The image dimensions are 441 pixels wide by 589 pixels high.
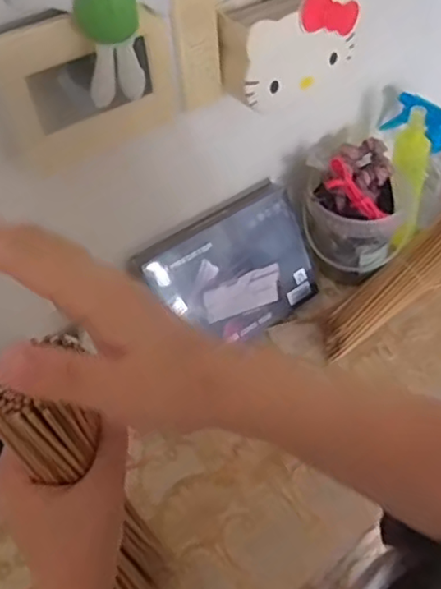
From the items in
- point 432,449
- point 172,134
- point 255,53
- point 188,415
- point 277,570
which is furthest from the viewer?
point 277,570

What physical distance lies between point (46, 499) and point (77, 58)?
0.285 metres

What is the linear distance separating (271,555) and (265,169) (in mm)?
390

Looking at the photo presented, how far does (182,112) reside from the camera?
0.524 metres

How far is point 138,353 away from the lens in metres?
0.284

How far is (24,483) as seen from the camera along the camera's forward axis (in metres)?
0.372

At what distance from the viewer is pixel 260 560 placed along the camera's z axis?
2.017ft

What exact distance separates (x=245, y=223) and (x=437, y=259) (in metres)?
0.261

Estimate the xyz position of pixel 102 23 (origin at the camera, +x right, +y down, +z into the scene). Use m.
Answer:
(-0.080, -0.184, 0.384)

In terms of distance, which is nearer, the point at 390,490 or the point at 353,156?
the point at 390,490

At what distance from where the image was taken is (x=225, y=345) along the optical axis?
0.312m

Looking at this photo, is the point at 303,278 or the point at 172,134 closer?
the point at 172,134

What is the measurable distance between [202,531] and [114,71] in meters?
0.440

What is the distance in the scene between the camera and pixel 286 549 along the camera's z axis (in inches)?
24.44

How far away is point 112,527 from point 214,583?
0.257m

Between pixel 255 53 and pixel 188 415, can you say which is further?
pixel 255 53

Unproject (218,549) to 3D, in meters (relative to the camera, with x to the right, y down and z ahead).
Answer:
(-0.001, 0.228, 0.618)

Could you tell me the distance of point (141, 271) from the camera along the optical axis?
65.4 cm

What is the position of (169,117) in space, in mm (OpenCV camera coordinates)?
(-46, -161, 523)

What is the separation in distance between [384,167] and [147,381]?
0.506 metres

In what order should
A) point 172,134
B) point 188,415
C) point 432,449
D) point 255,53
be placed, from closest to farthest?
point 188,415 < point 432,449 < point 255,53 < point 172,134

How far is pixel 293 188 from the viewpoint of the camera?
2.383 feet

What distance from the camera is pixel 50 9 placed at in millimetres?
384
